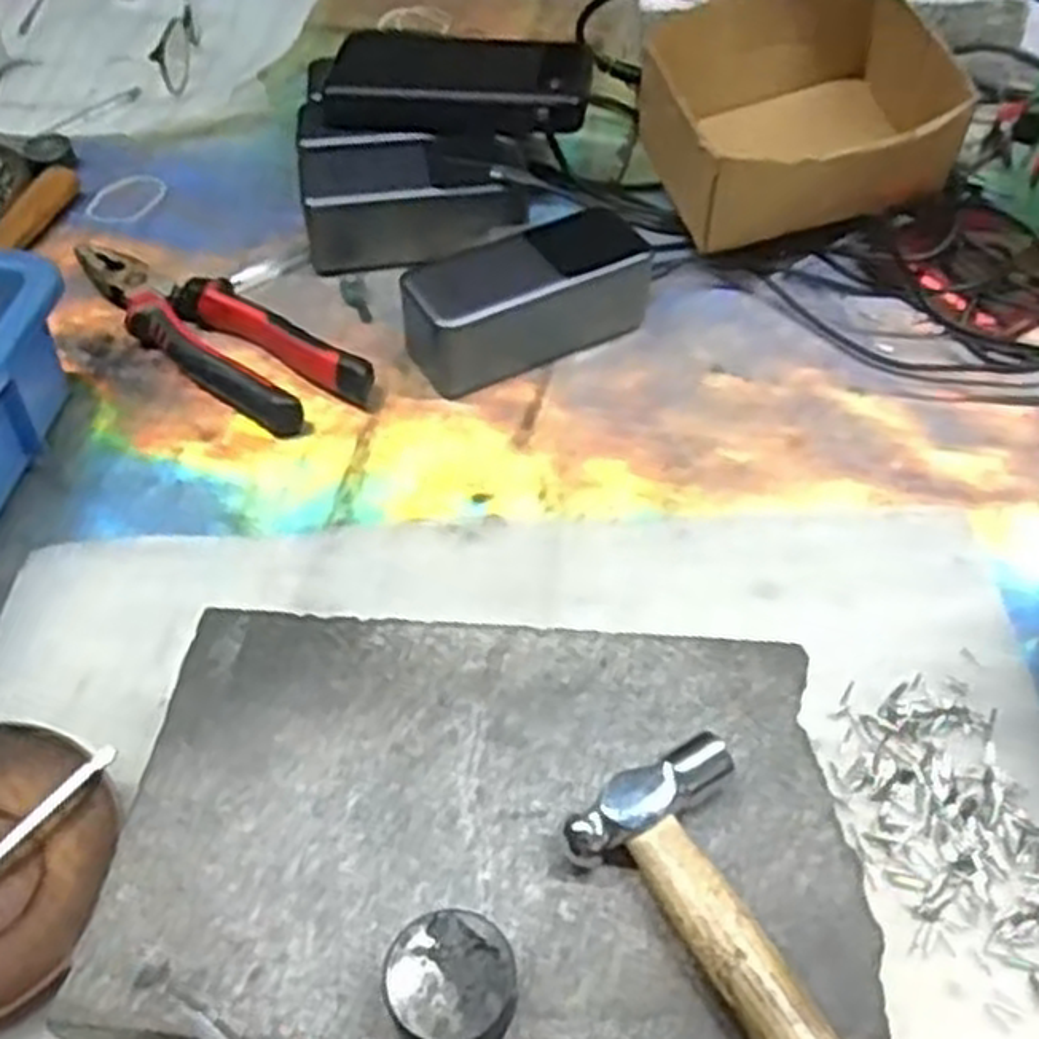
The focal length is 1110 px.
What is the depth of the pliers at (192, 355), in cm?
60.5
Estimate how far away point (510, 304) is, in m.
0.564
